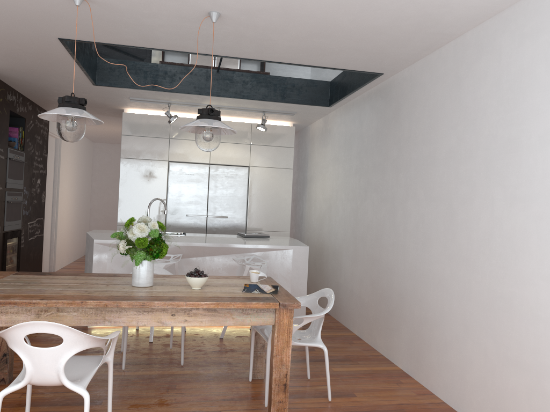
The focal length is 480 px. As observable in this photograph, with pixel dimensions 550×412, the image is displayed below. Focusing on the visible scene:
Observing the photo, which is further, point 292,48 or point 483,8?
point 292,48

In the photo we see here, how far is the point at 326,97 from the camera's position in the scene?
5708 millimetres

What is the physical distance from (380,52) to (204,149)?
164 cm

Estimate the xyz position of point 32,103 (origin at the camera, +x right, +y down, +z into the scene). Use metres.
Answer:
(-3.21, -1.36, 6.31)

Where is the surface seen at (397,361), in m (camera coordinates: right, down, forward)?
(1.02, 1.29, 3.96)

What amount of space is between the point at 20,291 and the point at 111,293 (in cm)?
49

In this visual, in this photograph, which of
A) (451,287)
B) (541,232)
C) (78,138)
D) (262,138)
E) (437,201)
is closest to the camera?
(541,232)

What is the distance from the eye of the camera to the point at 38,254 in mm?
6936

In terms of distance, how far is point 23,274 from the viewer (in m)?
3.20

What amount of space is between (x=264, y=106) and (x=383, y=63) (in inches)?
87.4

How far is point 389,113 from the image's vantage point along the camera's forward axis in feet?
14.2

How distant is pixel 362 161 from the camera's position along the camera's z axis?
4930 millimetres

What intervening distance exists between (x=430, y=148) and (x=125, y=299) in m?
2.42

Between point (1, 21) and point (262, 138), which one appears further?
point (262, 138)

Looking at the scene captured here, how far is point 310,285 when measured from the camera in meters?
6.62

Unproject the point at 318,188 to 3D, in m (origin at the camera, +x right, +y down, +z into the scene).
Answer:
(0.59, -0.24, 6.49)

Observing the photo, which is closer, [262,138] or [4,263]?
[4,263]

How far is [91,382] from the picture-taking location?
328cm

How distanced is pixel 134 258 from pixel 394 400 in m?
1.97

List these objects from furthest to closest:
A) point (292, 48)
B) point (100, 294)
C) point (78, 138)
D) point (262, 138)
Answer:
point (262, 138) > point (292, 48) > point (78, 138) > point (100, 294)

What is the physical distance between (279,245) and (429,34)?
98.8 inches

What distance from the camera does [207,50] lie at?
384 cm

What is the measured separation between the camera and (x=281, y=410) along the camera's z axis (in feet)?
8.96
